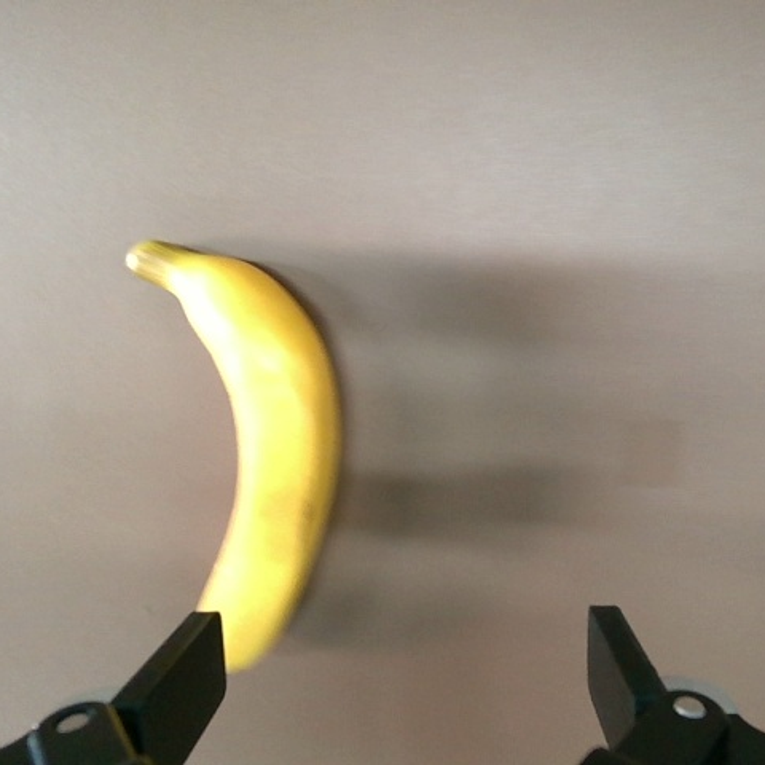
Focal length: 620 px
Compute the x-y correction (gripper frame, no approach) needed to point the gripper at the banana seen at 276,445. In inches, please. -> Left by 2.2in / up by 1.4in.
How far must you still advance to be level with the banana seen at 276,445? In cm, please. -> 7.3cm.
